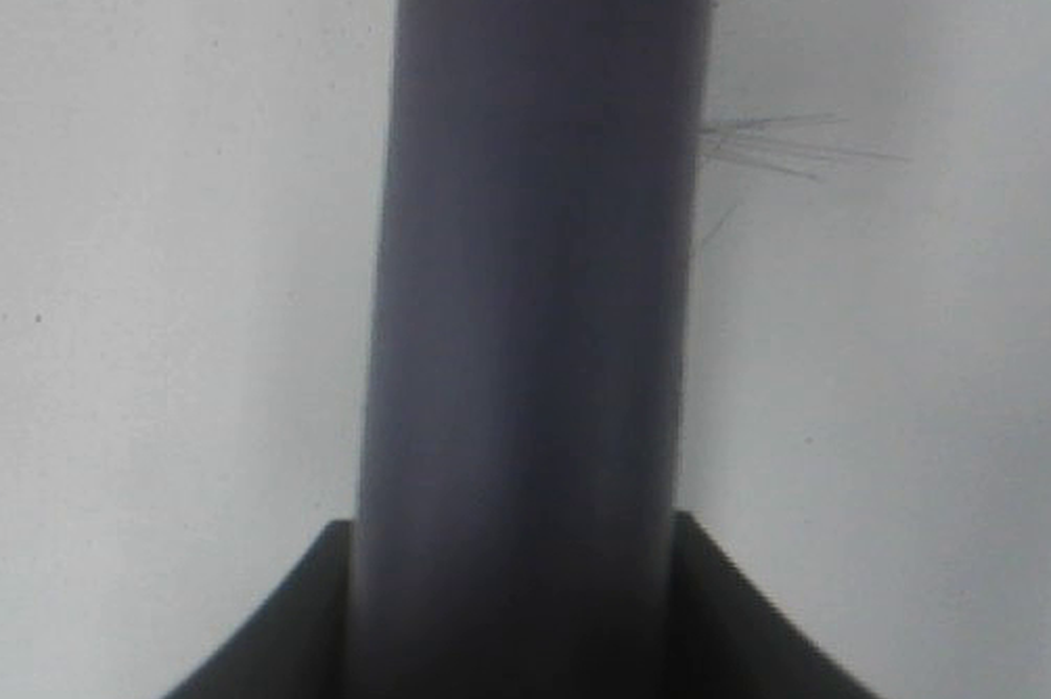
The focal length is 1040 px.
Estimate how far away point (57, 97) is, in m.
0.208
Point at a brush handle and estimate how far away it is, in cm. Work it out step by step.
Location: (534, 275)
Edge pixels: (374, 343), (678, 366)
Size in the image = √((678 − 374)² + (366 − 343)²) = 305 px
Physical size ≈ 2.9 cm
Depth = focal length × physical size ÷ size in the image = 1040 × 2.9 ÷ 305 = 9.9 cm
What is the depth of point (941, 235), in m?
0.224
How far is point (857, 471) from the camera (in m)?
0.226
